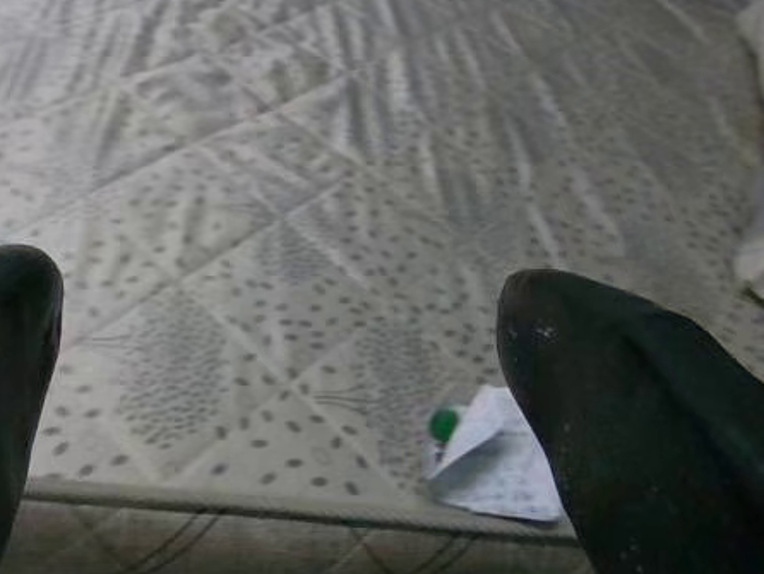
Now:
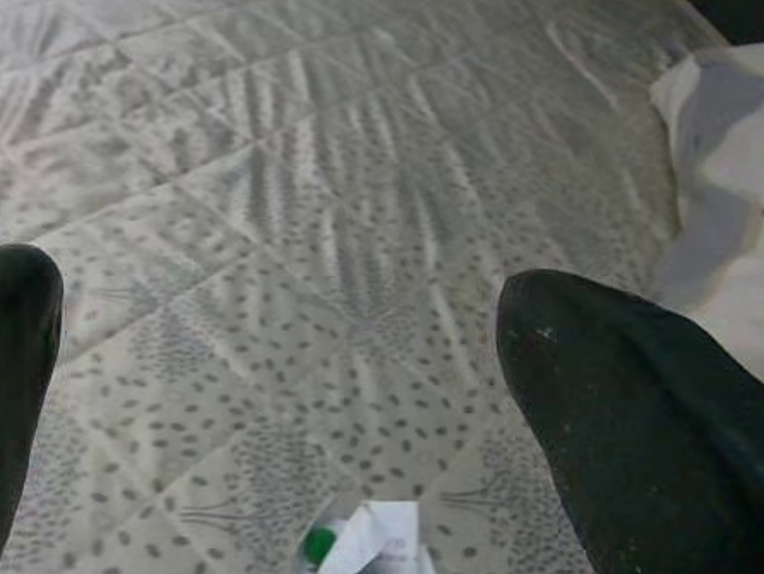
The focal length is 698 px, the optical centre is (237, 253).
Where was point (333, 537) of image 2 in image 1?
[456, 418]
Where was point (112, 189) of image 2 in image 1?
[220, 116]
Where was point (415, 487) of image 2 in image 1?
hidden
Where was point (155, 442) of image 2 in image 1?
[285, 336]
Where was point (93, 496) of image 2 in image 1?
[236, 380]
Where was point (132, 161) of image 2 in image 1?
[236, 91]
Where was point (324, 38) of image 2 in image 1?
out of view
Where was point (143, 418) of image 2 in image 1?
[273, 316]
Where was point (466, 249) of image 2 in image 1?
[558, 171]
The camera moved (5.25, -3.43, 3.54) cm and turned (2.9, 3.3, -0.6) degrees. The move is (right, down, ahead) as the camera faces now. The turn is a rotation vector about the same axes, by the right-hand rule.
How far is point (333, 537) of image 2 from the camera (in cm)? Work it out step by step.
In image 1: (456, 418)
Lens distortion: small
Without the rotation = (456, 418) rotated by (-2.9, -3.3, 0.6) degrees = (413, 455)
Disparity in y = 455 − 537 = -82 px
Pixels from centre = 455 − 253 = 202 px
Depth = (focal length × move down − pixels from centre × move ahead) / disparity = (698 × (-3.43) − 202 × 3.54) / (-82) = (-2394.14 − 715.08) / (-82) = -3109.22 / (-82) = 37.9 cm
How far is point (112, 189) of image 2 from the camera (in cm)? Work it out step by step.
In image 1: (220, 116)
Lens distortion: small
Without the rotation = (220, 116) rotated by (-2.9, -3.3, 0.6) degrees = (181, 152)
Disparity in x = 181 − 112 = 69 px
Pixels from centre = 181 − 237 = -56 px
Depth = (focal length × move right − pixels from centre × move ahead) / disparity = (698 × 5.25 − (-56) × 3.54) / 69 = (3664.5 − (-198.24)) / 69 = 3862.74 / 69 = 56.0 cm
